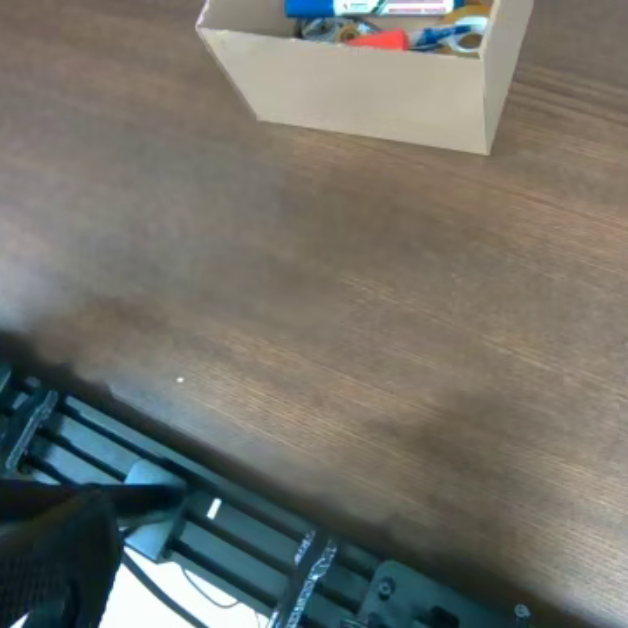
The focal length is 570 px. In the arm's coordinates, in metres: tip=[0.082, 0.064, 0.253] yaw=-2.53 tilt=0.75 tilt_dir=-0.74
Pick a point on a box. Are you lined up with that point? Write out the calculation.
Box: at (389, 95)
Where the gripper would land if lowered straight down: (477, 495)
Gap right in the image ≈ -0.043 m
Gap up in the image ≈ 0.247 m
Image right, in the arm's axes = (cos(yaw), sin(yaw)) = (cos(-2.53), sin(-2.53)) = (-0.819, -0.574)
Image up, in the arm's axes = (-sin(yaw), cos(yaw)) = (0.574, -0.819)
Move = gap right * image right + gap up * image up = -0.043 * (-0.819, -0.574) + 0.247 * (0.574, -0.819) = (0.177, -0.178) m
Goal = tip + move = (0.082, 0.064) + (0.177, -0.178) = (0.259, -0.114) m
Distance to move = sqrt(0.177^2 + (-0.178)^2) = 0.251 m
Lined up (within 0.02 m)? 0.251 >= 0.02, so no
